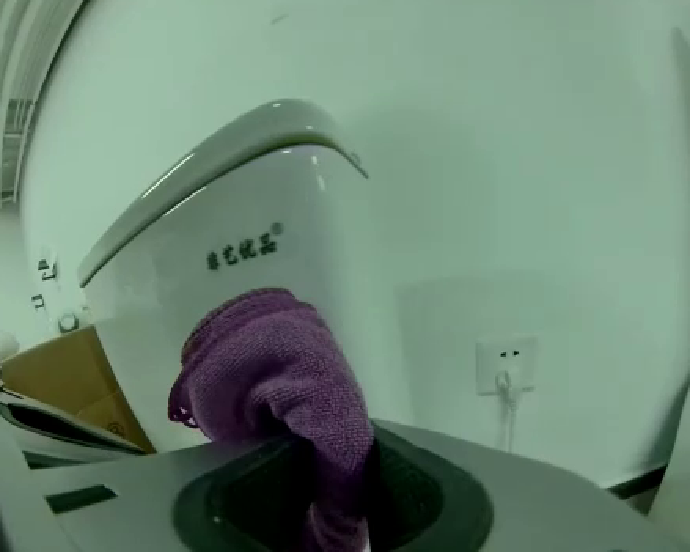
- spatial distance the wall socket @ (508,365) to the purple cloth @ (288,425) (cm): 31.5
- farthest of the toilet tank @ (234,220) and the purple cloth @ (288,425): toilet tank
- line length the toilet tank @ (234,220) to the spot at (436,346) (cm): 28.7
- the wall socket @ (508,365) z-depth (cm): 27.2
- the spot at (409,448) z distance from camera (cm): 6.8
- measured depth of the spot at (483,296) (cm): 27.3
